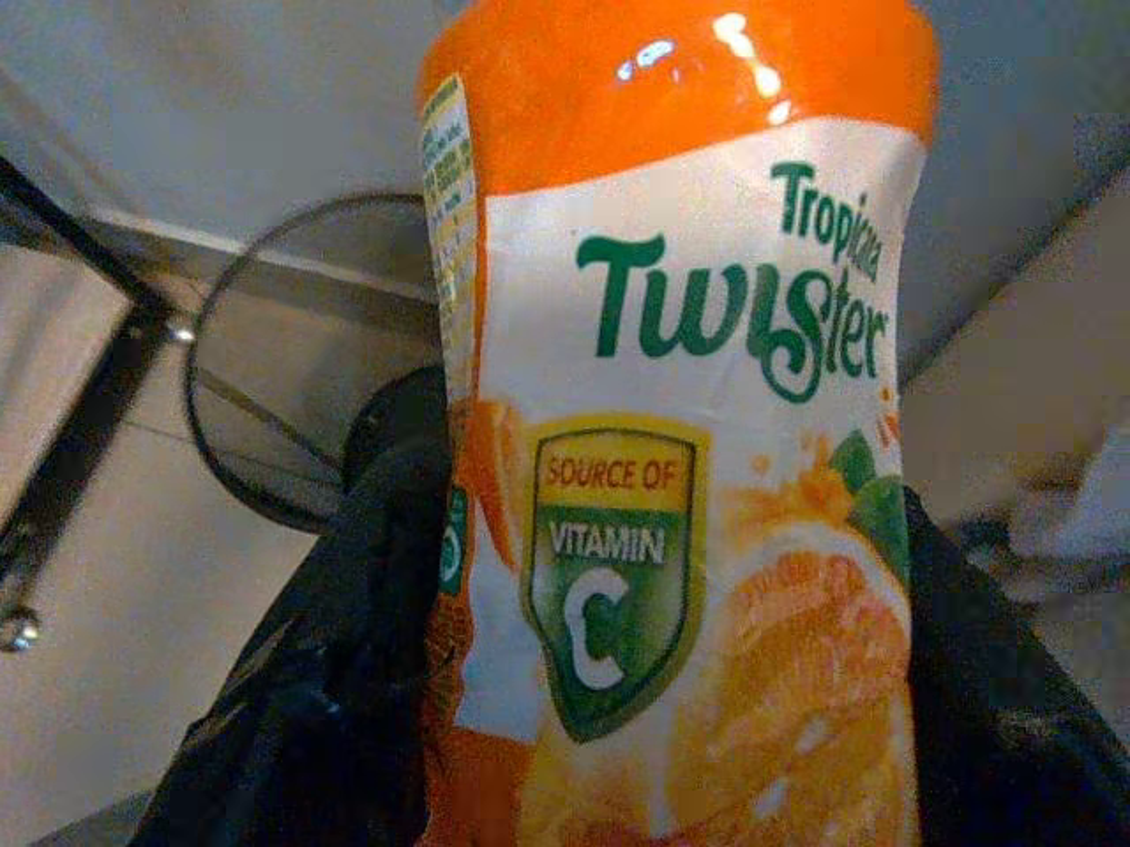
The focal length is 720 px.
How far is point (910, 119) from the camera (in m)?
0.065
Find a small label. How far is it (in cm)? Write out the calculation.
Position in the image: (613, 565)
Edge pixels: (604, 734), (621, 417)
Span in the image = sqrt((621 - 604)^2 + (734 - 417)^2) = 317 px
Actual span: about 2.6 cm
Depth = focal length * actual span / span in the image = 720 * 2.6 / 317 = 5.9 cm
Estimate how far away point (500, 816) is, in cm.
6.1
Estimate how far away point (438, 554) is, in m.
0.071
